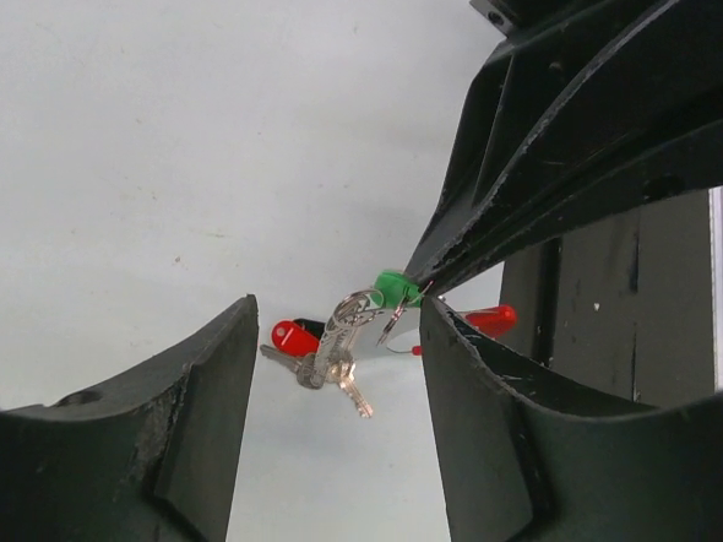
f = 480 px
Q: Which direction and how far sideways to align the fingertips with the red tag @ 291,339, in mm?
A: Should be 34 mm to the left.
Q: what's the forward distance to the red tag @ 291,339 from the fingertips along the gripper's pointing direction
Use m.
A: Around 0.088 m to go.
